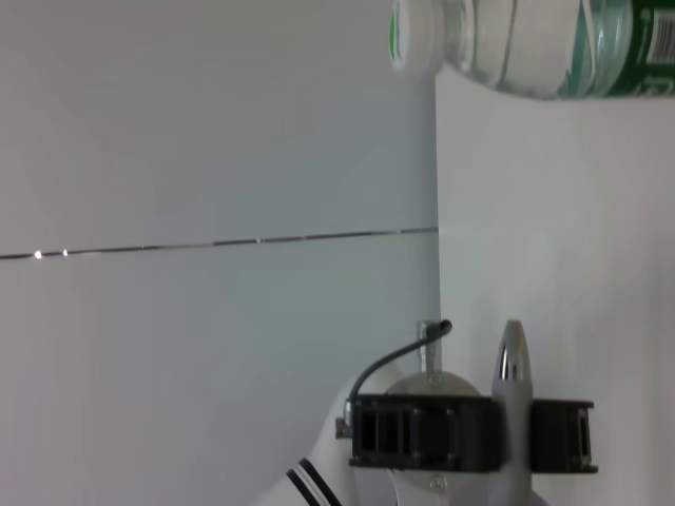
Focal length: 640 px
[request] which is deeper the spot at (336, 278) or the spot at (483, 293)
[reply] My answer is the spot at (336, 278).
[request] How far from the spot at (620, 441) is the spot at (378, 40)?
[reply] Somewhere around 20.5 inches.
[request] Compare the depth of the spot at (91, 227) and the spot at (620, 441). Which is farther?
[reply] That's the spot at (91, 227).
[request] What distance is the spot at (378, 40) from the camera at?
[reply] The spot at (378, 40) sits about 29.9 inches away.
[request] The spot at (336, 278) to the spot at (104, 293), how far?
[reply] Just about 10.6 inches.
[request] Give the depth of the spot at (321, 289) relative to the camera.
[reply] Depth: 30.7 inches.
